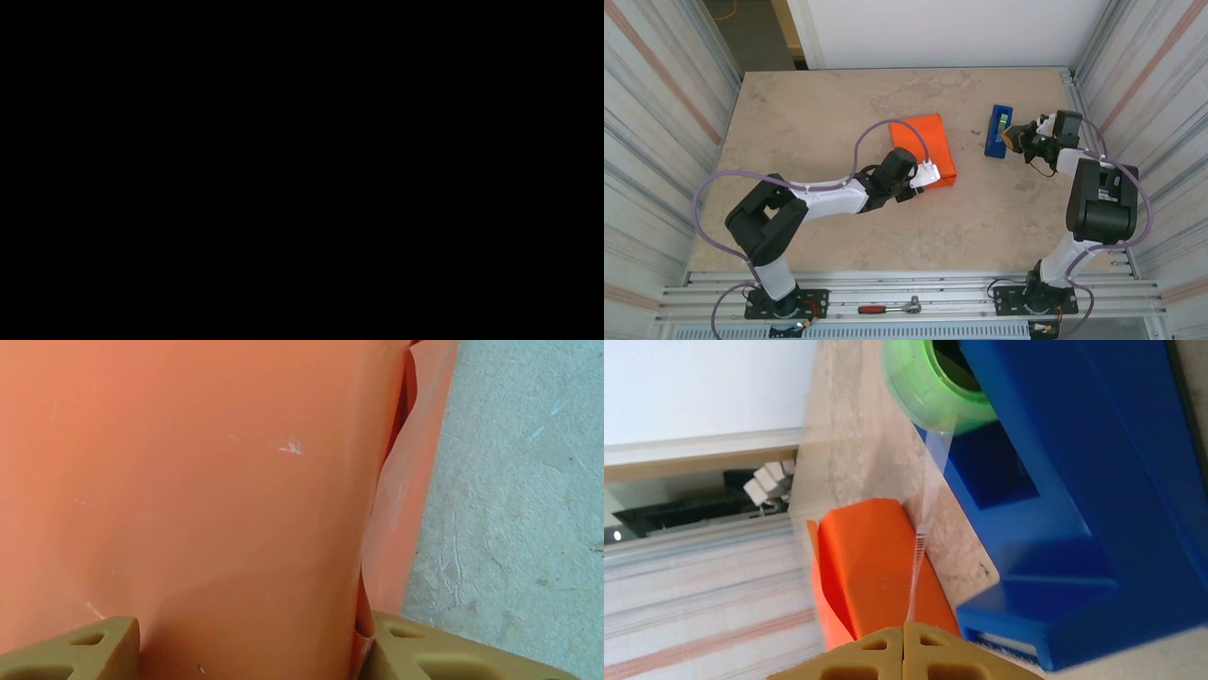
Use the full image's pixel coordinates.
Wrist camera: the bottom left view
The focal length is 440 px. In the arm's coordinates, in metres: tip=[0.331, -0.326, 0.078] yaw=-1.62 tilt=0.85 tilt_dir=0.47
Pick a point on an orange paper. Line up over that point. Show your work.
Orange paper: at (167, 430)
Where the gripper would land: (243, 632)
Error right in the picture ≈ -0.012 m
Error up in the picture ≈ 0.043 m
Picture right, in the arm's axes = (cos(yaw), sin(yaw)) = (cos(-1.62), sin(-1.62)) = (-0.049, -0.999)
Picture up, in the arm's axes = (-sin(yaw), cos(yaw)) = (0.999, -0.049)
Move = error right × picture right + error up × picture up = -0.012 × (-0.049, -0.999) + 0.043 × (0.999, -0.049) = (0.044, 0.010) m
New position = tip + move = (0.331, -0.326) + (0.044, 0.010) = (0.375, -0.316) m
Distance to move = √(0.044² + 0.010²) = 0.045 m
Lined up to begin with (within 0.02 m)? 0.045 ≥ 0.02, so no
